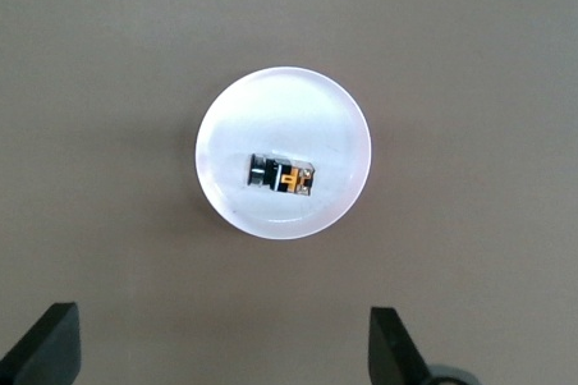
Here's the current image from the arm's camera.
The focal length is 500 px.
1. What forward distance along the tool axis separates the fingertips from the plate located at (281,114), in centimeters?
about 37.0cm
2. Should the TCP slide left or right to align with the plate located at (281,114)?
right
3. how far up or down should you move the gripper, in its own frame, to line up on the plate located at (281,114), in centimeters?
up: 4.3cm
